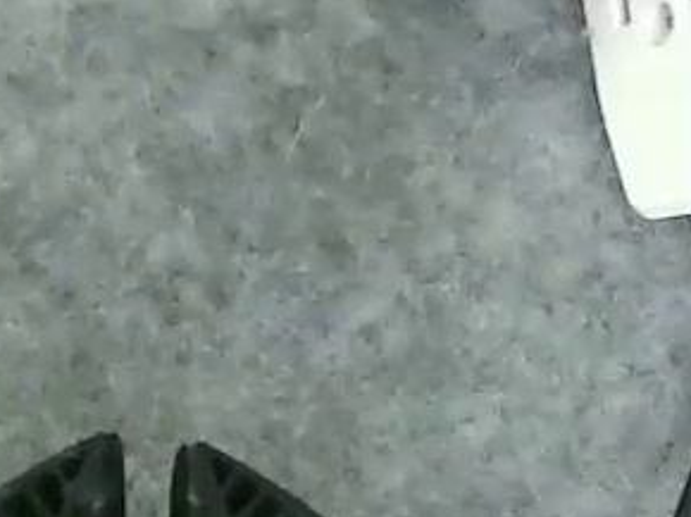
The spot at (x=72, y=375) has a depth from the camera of 12.7cm.
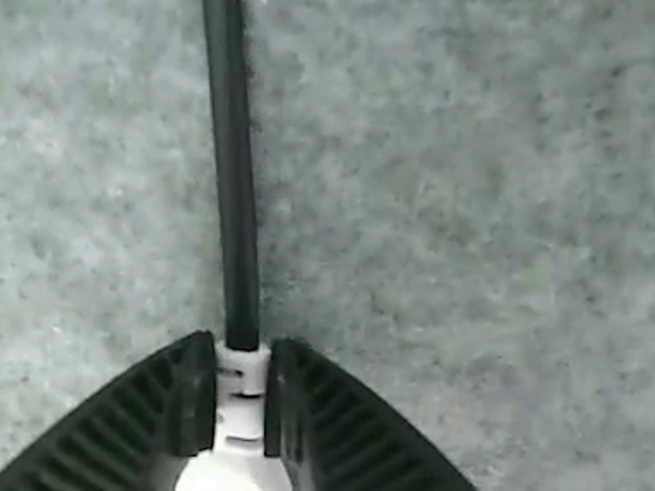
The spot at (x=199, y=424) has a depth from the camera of 11.2cm.
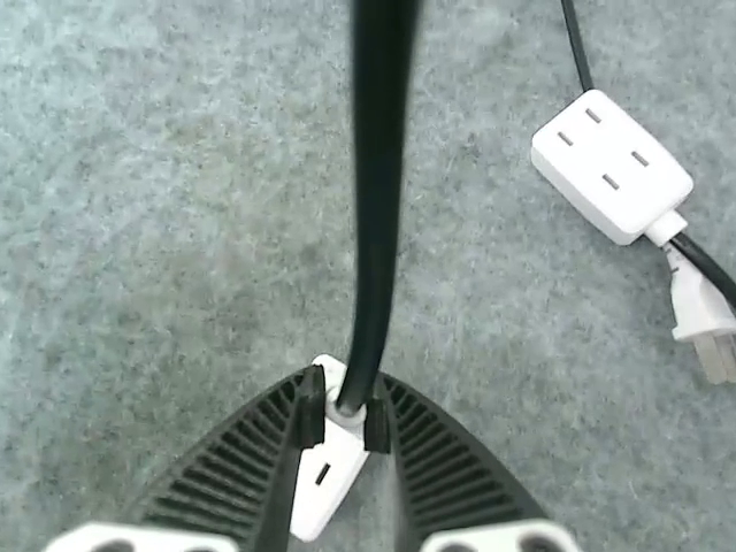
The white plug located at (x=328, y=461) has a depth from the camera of 15.7cm.
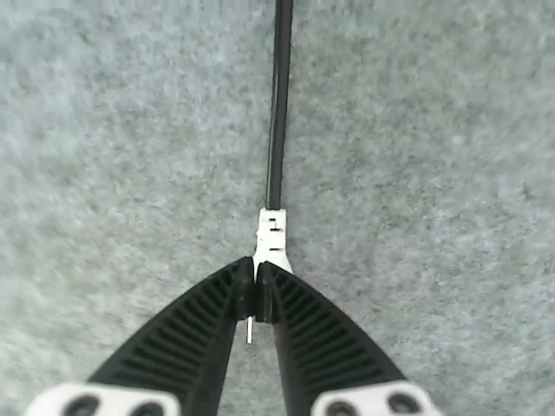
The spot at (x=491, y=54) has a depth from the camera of 13.2cm.
